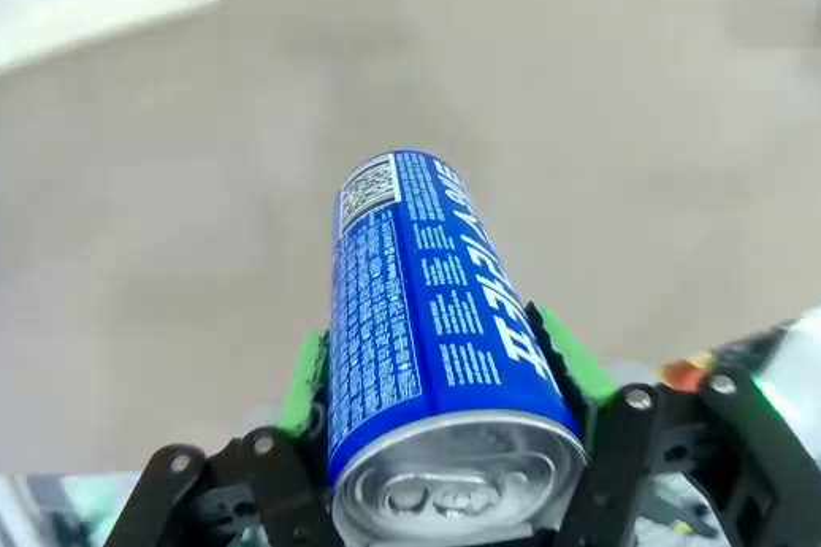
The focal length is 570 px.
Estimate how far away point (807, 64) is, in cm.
41.7
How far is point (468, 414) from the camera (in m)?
0.093
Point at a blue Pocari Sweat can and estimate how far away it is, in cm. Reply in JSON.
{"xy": [452, 428], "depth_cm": 9.3}
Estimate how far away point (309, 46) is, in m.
0.367
